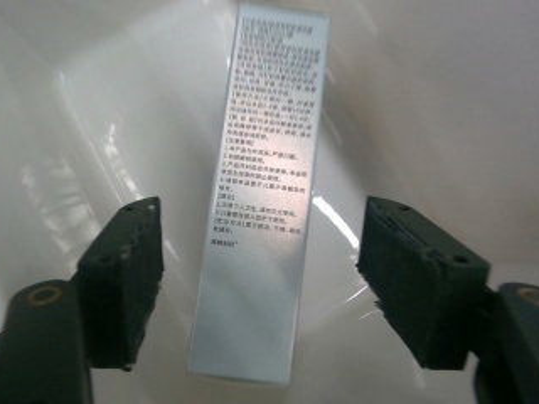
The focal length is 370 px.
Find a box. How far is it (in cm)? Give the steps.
Location: (265, 187)
Opposite edges: (214, 187), (311, 199)
Span in pixels = sqrt((311 - 214)^2 + (199 - 187)^2) = 98 px
Actual span ≈ 3.3 cm
Distance = focal length * actual span / span in pixels = 370 * 3.3 / 98 = 12.5 cm
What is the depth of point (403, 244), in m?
0.081
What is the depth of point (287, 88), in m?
0.129
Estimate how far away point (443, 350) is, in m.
0.073
